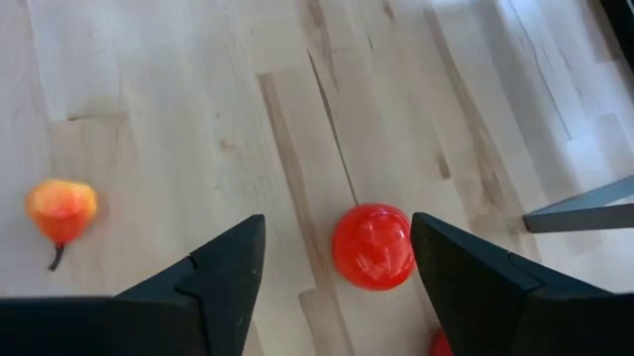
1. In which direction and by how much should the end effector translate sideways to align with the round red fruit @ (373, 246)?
2.3 cm right
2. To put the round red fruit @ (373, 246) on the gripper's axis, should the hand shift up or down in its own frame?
Down
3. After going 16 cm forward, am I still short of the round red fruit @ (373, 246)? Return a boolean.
False
